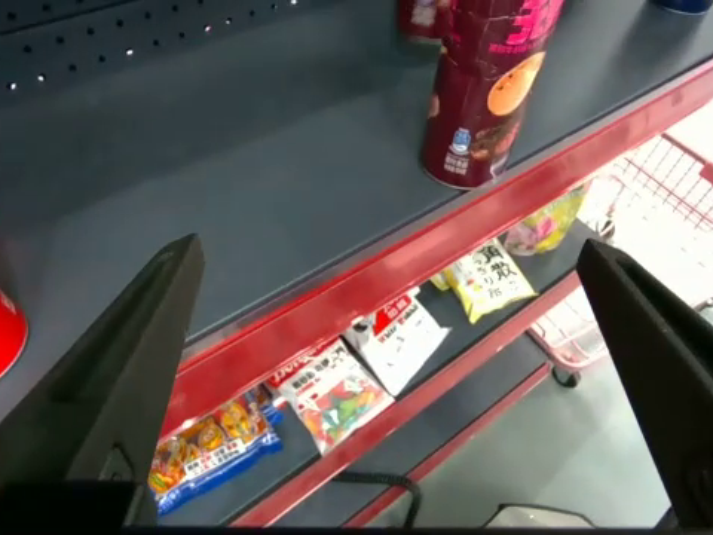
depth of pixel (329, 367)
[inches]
26.7 in
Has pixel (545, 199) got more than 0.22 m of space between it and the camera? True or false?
true
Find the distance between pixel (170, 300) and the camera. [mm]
101 mm
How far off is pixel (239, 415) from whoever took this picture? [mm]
637 mm
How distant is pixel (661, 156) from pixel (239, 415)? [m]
0.766 m
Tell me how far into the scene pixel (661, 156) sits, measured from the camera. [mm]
786 mm
